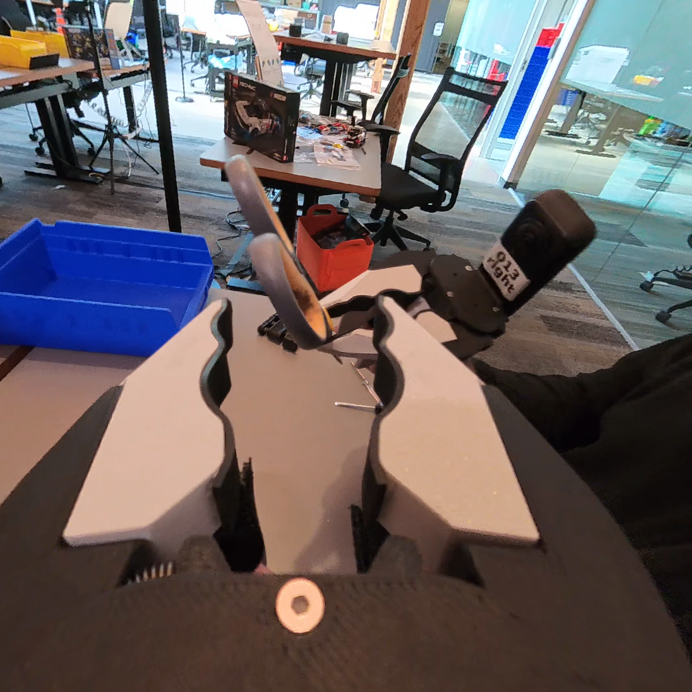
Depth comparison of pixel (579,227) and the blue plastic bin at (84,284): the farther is the blue plastic bin at (84,284).
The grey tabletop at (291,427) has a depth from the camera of 498 millimetres.
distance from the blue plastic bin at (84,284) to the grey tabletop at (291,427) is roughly 466 millimetres
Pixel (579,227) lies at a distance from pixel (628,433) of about 209 millimetres.
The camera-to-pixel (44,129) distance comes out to 2354 millimetres.
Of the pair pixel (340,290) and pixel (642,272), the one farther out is pixel (642,272).
